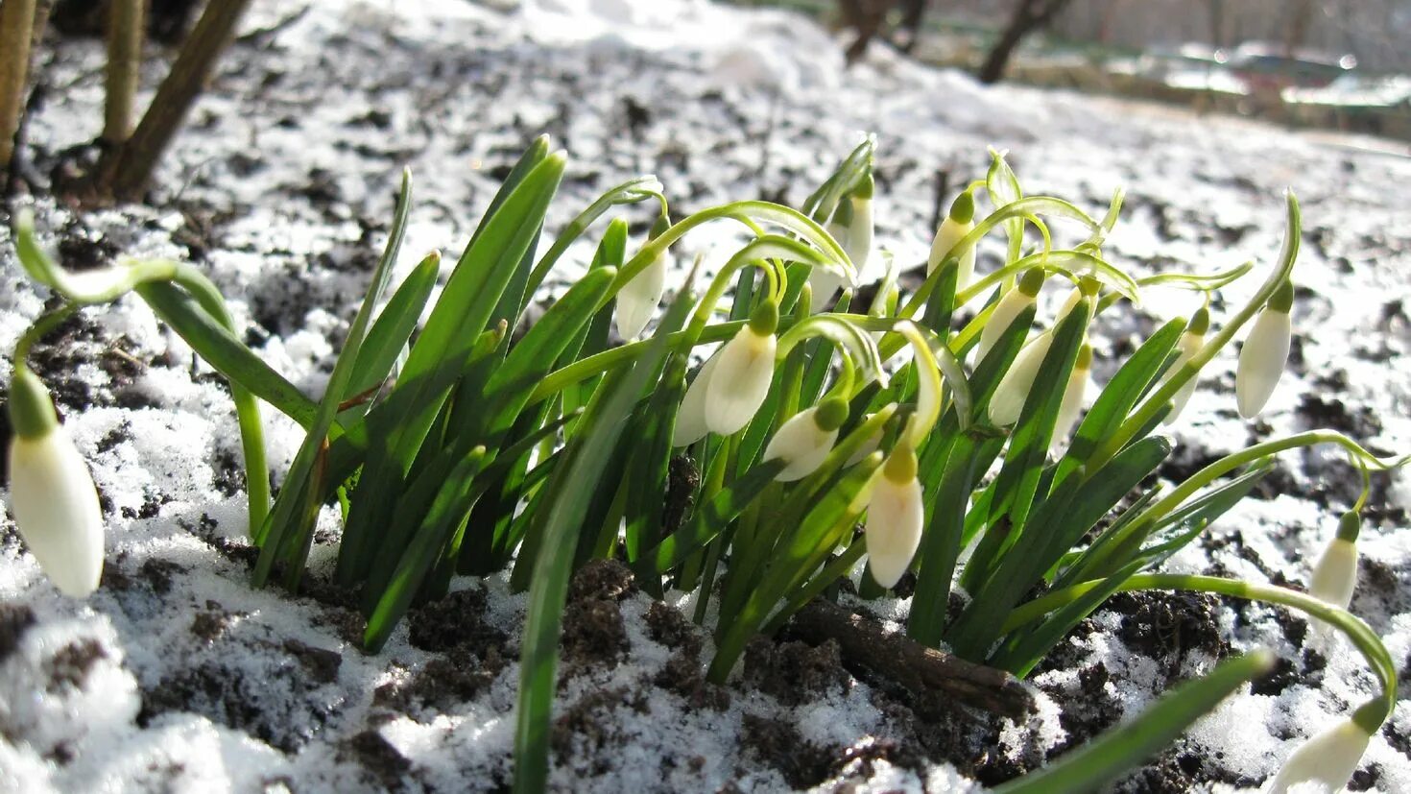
Find the depth of the green flower stem at (1249,594).
A: 18.4 inches
B: 10.0 inches
B

What's the camera depth reading for the dry brown stick at (912,659)?
A: 10.8 inches
B: 20.1 inches
A

Are the camera and the white petal at (57,511) separated by more than 4 inches?
A: Yes
B: No
A

Which is at less depth: the drooping white flower at (1264,352) or the snowdrop flower at (894,517)?
A: the drooping white flower
B: the snowdrop flower
B

Check whether the distance from the camera to point (175,400) exceeds 8 inches.
A: No
B: Yes
B

What is the distance between the camera and point (492,270)?
A: 10.4 inches
B: 7.1 inches
C: 15.1 inches
A

